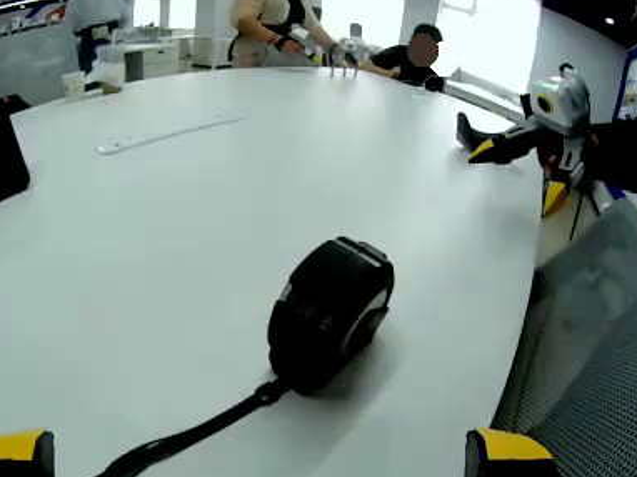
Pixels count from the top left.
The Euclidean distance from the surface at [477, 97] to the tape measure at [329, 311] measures 324.4 cm.
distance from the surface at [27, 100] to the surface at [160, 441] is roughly 118.4 cm
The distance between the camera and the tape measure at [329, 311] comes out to 18.0 cm.
